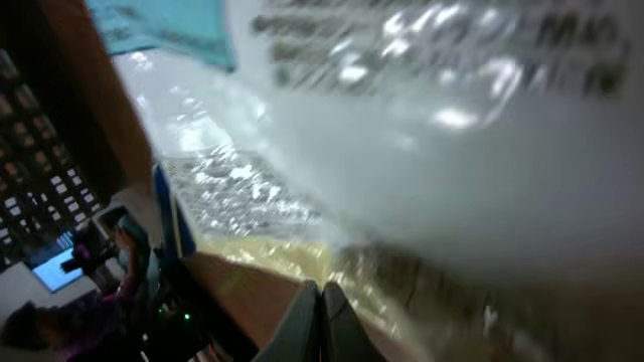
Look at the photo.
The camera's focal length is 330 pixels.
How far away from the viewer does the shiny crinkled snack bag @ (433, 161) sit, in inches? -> approx. 3.6 in
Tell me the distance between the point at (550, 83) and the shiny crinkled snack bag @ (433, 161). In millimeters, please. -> approx. 34 mm
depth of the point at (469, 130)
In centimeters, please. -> approx. 7.9 cm
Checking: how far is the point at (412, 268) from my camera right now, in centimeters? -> approx. 11.8 cm
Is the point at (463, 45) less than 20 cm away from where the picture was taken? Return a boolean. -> true
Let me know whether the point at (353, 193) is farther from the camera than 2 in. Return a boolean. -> true
